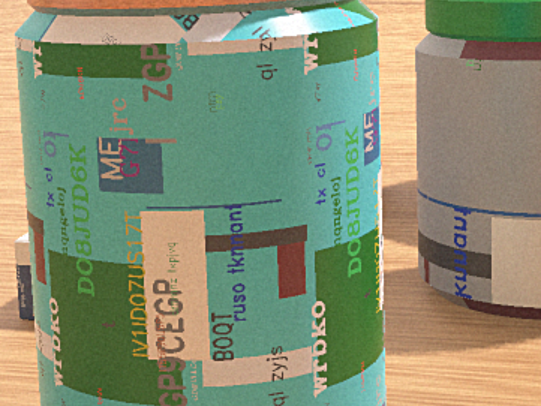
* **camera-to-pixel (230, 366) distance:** 28.8cm
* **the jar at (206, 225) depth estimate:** 28.1cm
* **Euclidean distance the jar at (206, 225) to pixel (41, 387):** 6.8cm
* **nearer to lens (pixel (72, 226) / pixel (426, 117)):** pixel (72, 226)
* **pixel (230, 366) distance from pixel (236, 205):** 3.5cm
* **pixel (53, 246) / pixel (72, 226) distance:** 1.0cm
